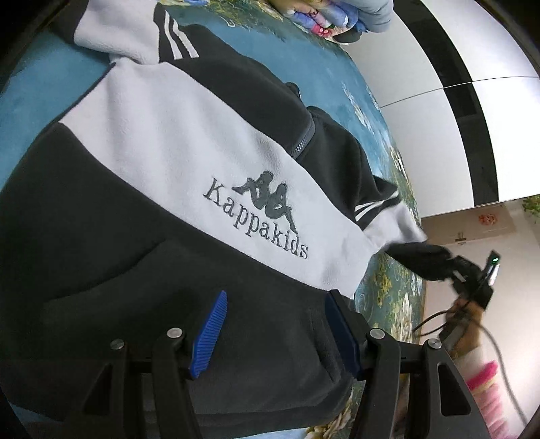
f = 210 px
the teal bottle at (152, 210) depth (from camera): Not in frame
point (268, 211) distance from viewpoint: 204 millimeters
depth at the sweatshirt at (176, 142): 145 millimeters
